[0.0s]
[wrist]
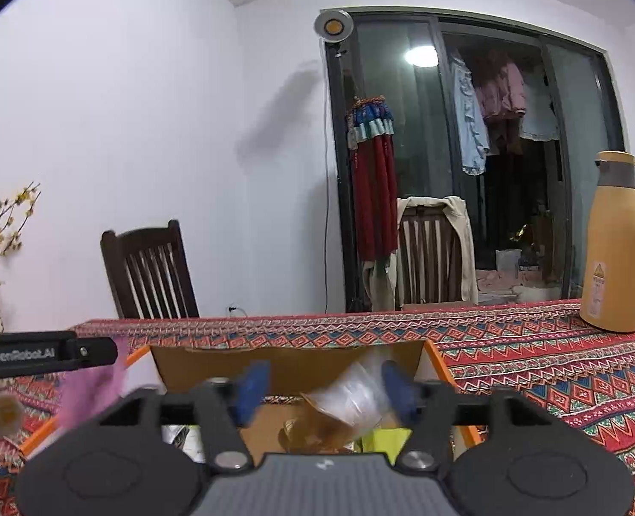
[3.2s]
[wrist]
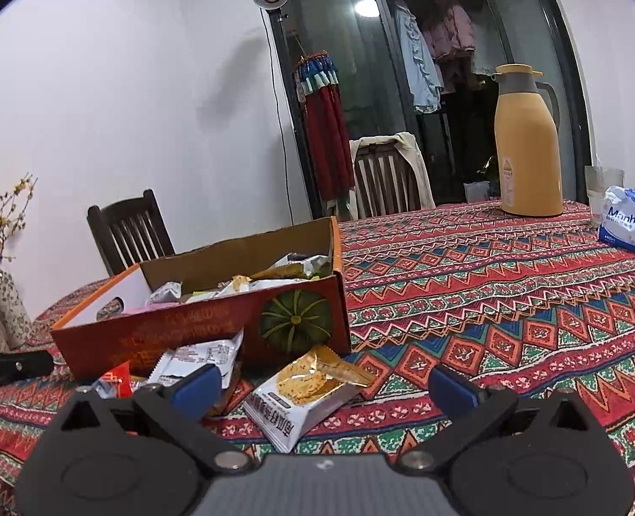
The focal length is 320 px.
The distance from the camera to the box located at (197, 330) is 0.24 metres.
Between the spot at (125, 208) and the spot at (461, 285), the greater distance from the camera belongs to the spot at (125, 208).
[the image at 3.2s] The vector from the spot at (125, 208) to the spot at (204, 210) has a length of 0.77 metres.
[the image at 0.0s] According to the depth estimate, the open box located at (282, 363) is 0.32 metres from the camera.
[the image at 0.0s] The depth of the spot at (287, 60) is 1.73 metres.
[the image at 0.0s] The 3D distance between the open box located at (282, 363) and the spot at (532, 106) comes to 2.97 metres.
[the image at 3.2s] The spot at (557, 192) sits 0.48 metres from the camera.
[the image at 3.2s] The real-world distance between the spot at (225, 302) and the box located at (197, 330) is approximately 0.04 metres.
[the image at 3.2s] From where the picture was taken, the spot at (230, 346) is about 0.22 metres away.
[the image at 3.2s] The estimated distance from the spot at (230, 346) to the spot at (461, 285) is 0.24 metres.
